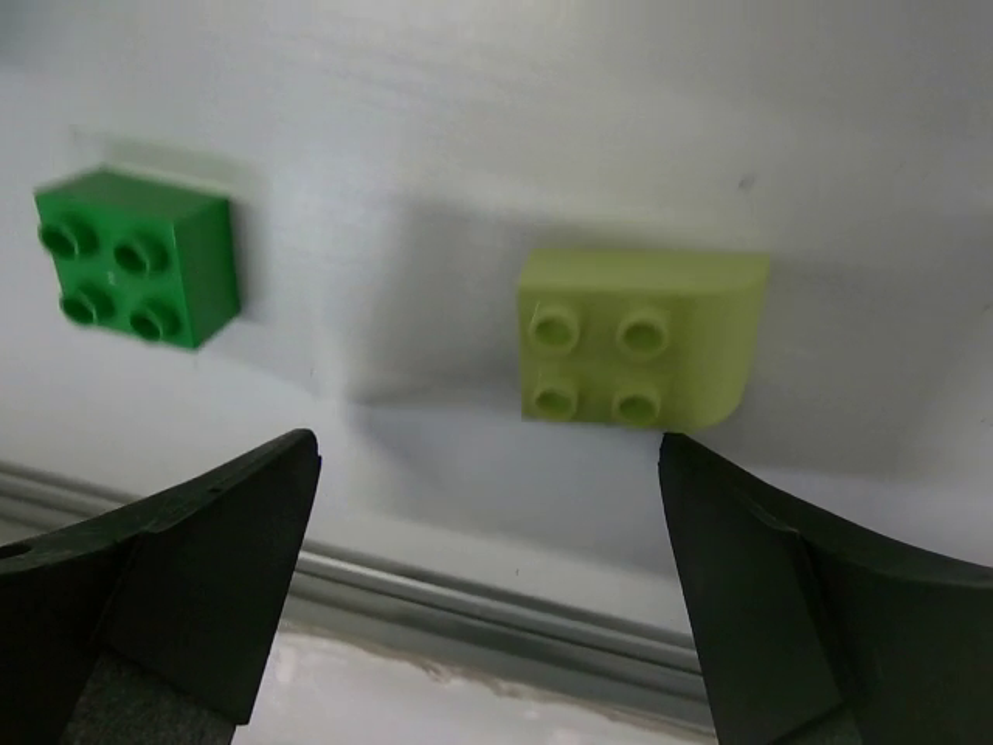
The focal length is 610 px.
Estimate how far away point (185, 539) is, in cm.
9.1
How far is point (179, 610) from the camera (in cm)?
8.9
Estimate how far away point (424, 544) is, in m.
0.186
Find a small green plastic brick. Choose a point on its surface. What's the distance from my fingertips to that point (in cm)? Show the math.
Where the fingertips would meet: pixel (486, 446), depth ≈ 14.9 cm
Small green plastic brick: pixel (140, 249), depth ≈ 12.0 cm
Forward = object depth - fingertip depth = 12.0 - 14.9 = -2.9 cm
Right of the fingertips ≈ -6.8 cm
Down from the fingertips ≈ -4.3 cm
Straight-line distance = sqrt(forward^2 + right^2 + down^2) = sqrt((-2.9)^2 + (-6.8)^2 + (-4.3)^2) = 8.6 cm
